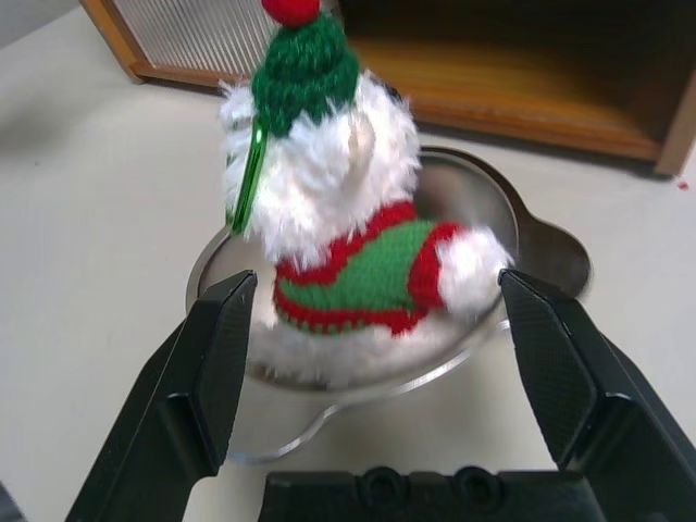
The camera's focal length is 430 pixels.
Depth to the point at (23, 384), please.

23.3 centimetres

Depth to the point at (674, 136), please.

20.1 centimetres

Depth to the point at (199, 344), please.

7.8 centimetres

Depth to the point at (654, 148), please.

21.3 centimetres

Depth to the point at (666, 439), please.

6.2 centimetres

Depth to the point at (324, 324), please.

15.3 centimetres

